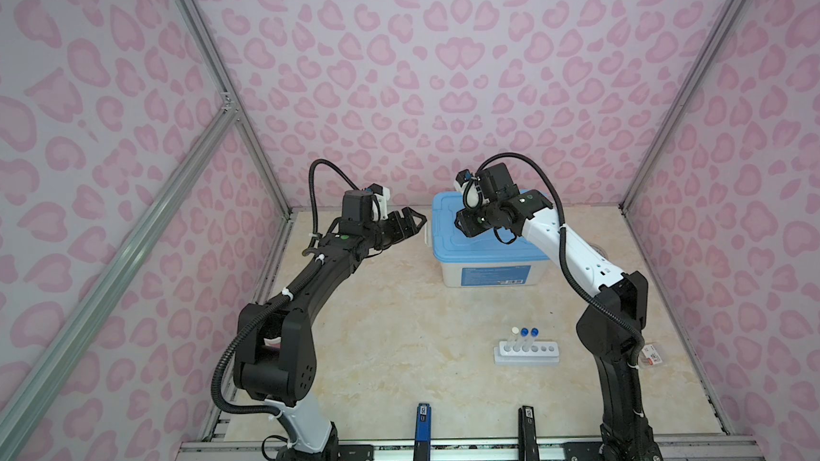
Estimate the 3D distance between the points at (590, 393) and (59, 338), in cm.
98.8
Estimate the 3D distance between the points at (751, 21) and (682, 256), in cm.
57.5
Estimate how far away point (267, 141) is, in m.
1.06
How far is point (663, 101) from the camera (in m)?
0.98
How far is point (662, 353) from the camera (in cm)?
88.0
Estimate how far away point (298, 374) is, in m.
0.48
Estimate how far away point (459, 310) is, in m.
0.98
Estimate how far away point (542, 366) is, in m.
0.88
